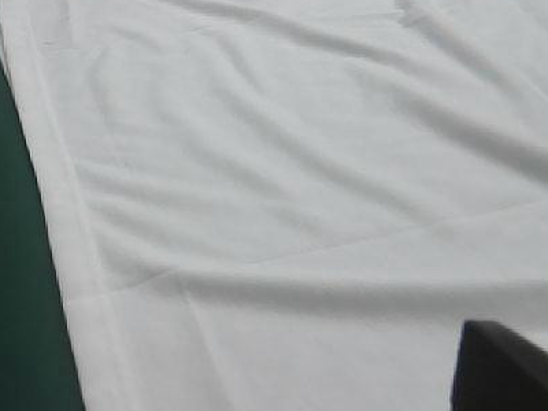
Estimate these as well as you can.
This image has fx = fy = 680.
From the viewpoint of this photo, pixel 330,377 is 0.280 m away.
The distance between the lens and pixel 156,23 is 0.503 m.
The z-distance from the camera to pixel 118,111 is 0.413 m.
Between pixel 356,22 and pixel 188,244, the greater distance from the camera belongs to pixel 356,22.
The estimated distance from pixel 330,377 to pixel 156,23 is 0.324 m.
A straight line from pixel 356,22 to pixel 206,369 would be 0.327 m long.
From the lens, pixel 300,355 is about 0.286 m away.
